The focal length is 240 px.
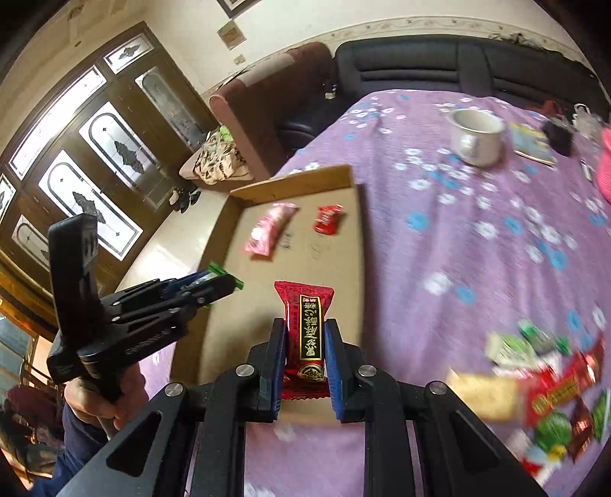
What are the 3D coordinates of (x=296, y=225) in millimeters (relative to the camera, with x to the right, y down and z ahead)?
(-7, -53, 317)

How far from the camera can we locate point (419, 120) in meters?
0.358

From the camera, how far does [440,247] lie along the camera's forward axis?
218 mm

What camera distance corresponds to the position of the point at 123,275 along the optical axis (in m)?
2.494

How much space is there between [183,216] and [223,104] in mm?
1810

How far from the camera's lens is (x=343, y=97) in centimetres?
119.3

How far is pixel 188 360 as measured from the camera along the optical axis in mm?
250

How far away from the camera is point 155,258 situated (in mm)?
2302

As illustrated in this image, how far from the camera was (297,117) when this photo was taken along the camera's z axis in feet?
3.904

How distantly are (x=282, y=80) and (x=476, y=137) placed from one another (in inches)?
53.05

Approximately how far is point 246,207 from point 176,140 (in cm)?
301.4

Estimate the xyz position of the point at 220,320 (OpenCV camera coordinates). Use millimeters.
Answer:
(-105, 72, 283)

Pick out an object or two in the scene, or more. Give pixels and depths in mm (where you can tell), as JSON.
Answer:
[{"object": "cardboard tray", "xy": [354, 244]}, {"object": "dark red wrapped snack", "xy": [305, 337], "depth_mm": 112}]

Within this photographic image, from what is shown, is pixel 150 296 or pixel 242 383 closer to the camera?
pixel 242 383

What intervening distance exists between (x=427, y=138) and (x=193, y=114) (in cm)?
329.0

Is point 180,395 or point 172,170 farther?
point 172,170

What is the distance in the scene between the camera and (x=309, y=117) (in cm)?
115.4

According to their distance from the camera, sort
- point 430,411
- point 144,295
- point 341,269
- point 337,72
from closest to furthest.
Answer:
point 430,411
point 144,295
point 341,269
point 337,72
